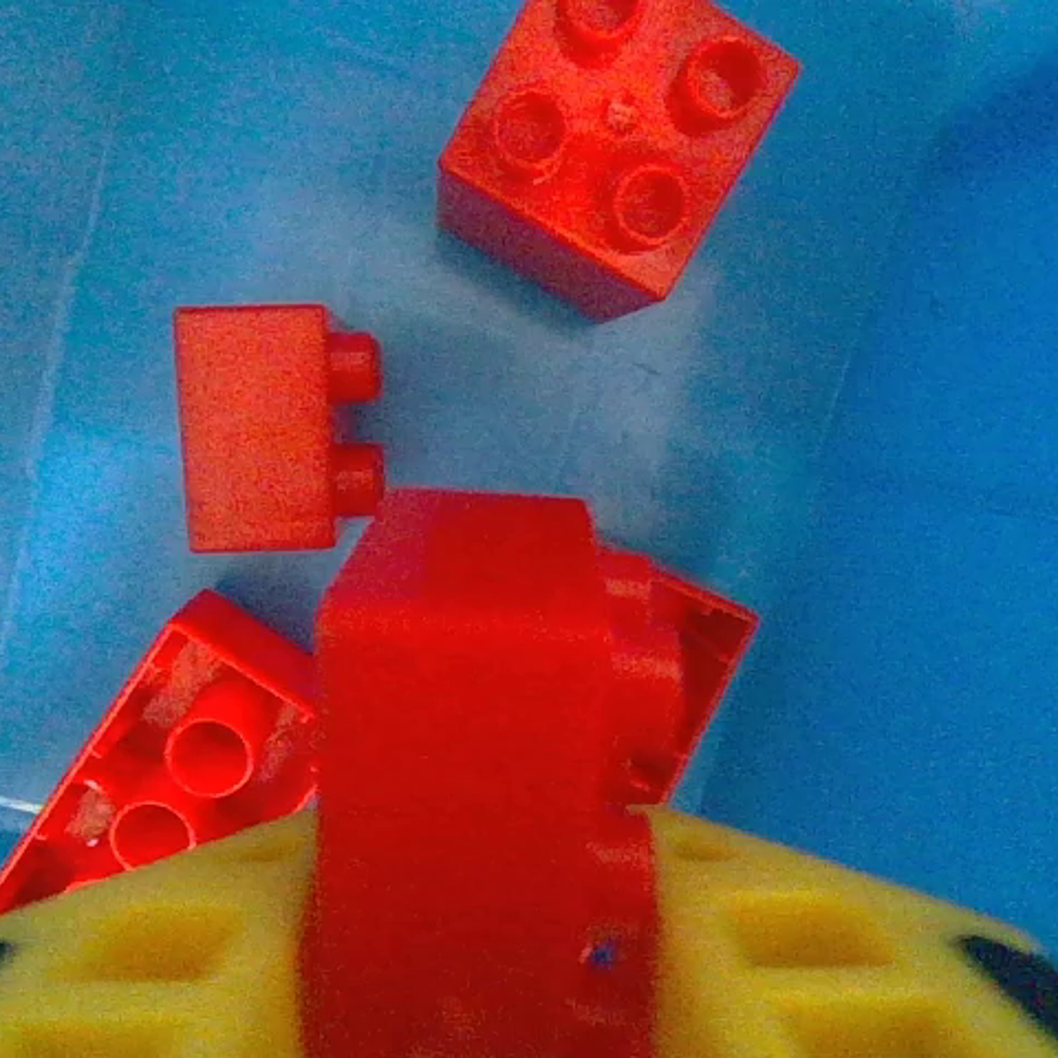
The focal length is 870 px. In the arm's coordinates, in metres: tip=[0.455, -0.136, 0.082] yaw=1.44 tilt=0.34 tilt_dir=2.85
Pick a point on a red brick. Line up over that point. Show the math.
Red brick: pixel (477, 750)
Spot straight below the gripper: (476, 855)
Gap right in the image ≈ -0.001 m
Gap up in the image ≈ 0.022 m
Image right, in the arm's axes = (cos(yaw), sin(yaw)) = (cos(1.44), sin(1.44)) = (0.130, 0.991)
Image up, in the arm's axes = (-sin(yaw), cos(yaw)) = (-0.991, 0.130)
Move = gap right × image right + gap up × image up = -0.001 × (0.130, 0.991) + 0.022 × (-0.991, 0.130) = (-0.022, 0.002) m
New position = tip + move = (0.455, -0.136) + (-0.022, 0.002) = (0.433, -0.134) m
Distance to move = √((-0.022)² + 0.002²) = 0.022 m
Lined up already (within 0.02 m)? 0.022 ≥ 0.02, so no
